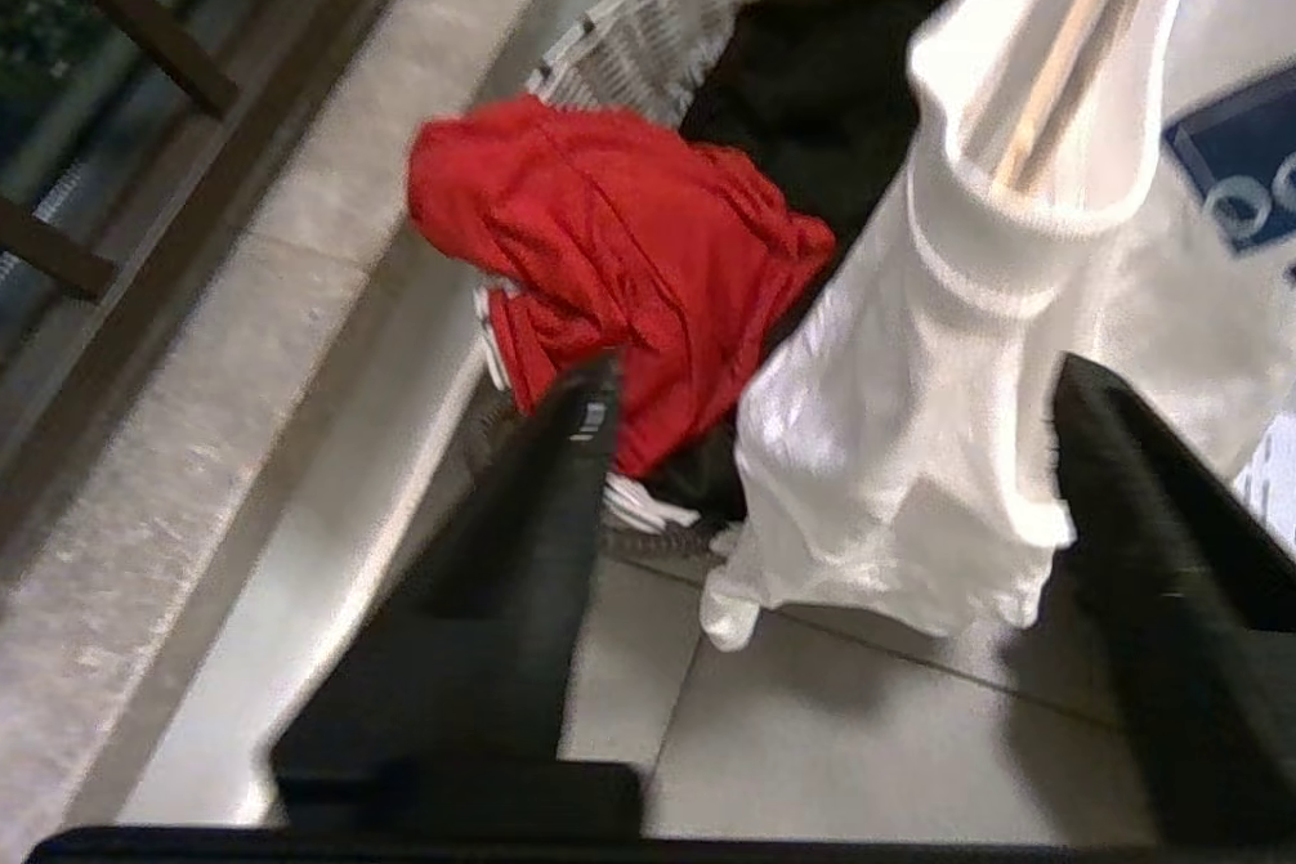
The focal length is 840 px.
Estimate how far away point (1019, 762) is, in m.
0.642
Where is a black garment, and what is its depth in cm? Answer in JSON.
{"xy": [805, 102], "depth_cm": 47.9}
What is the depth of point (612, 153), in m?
0.427
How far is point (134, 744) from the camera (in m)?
0.443
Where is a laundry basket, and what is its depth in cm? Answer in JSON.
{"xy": [634, 57], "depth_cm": 53.2}
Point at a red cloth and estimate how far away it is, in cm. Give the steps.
Pixel: (634, 222)
Opposite edges: (510, 372), (666, 129)
Apparent size = √((666 - 510)² + (372 - 129)²) = 289 px
Real size ≈ 15.2 cm
Distance = focal length · real size / apparent size = 840 · 15.2 / 289 = 44.2 cm
